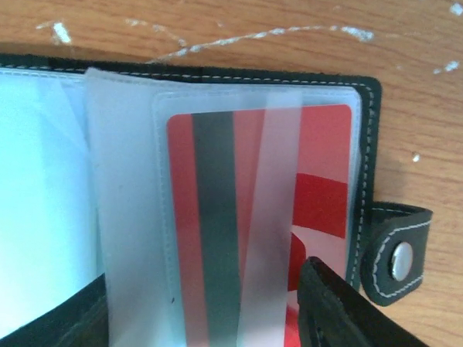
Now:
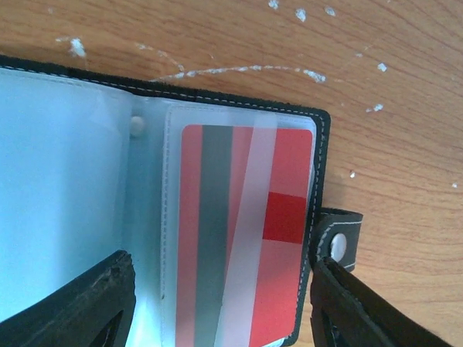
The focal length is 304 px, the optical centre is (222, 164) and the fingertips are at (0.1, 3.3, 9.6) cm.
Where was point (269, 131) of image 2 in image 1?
[289, 112]
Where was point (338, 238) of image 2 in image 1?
[402, 249]
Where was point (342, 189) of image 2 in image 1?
[401, 177]
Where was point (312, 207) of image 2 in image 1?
[360, 202]
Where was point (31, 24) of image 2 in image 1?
[8, 12]
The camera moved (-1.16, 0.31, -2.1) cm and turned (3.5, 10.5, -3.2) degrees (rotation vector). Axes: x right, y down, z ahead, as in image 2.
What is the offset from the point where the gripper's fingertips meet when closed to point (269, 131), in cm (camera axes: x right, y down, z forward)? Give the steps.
In image 1: (289, 112)
Lens distortion: small
Corrected for the turn = (289, 112) rotated by (-3.5, -10.5, 3.2) degrees = (234, 134)
Shift in x = 234 - 269 = -35 px
Pixels from centre = 234 - 222 = 12 px
Depth = (focal length * move right - pixels from centre * move ahead) / shift = (304 * (-1.16) - 12 * (-2.1)) / (-35) = (-352.64 - (-25.2)) / (-35) = -327.44 / (-35) = 9.4 cm
Right of the camera = (x - centre x) * depth / focal length = (269 - 222) * 9.4 / 304 = 1.5 cm
Down from the camera = (y - centre y) * depth / focal length = (131 - 164) * 9.4 / 304 = -1.0 cm
Offset = (right, down, depth) - fingertips = (1.5, -1.0, 9.4) - (0.1, 3.3, 9.6) = (1.4, -4.3, -0.2) cm
Between the fingers? no
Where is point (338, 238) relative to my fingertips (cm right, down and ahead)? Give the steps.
In image 1: (402, 249)
Lens distortion: small
Corrected for the turn = (402, 249) rotated by (-3.5, -10.5, 3.2) degrees = (331, 269)
Shift in y = 269 - 238 = 31 px
Pixels from centre = 269 - 164 = 105 px
Depth = (focal length * move down - pixels from centre * move ahead) / shift = (304 * 0.31 - 105 * (-2.1)) / 31 = (94.24 - (-220.5)) / 31 = 314.74 / 31 = 10.2 cm
Right of the camera = (x - centre x) * depth / focal length = (338 - 222) * 10.2 / 304 = 3.9 cm
Down from the camera = (y - centre y) * depth / focal length = (238 - 164) * 10.2 / 304 = 2.5 cm
Offset = (right, down, depth) - fingertips = (3.9, 2.5, 10.2) - (0.1, 3.3, 9.6) = (3.8, -0.8, 0.6) cm
Between the fingers? maybe
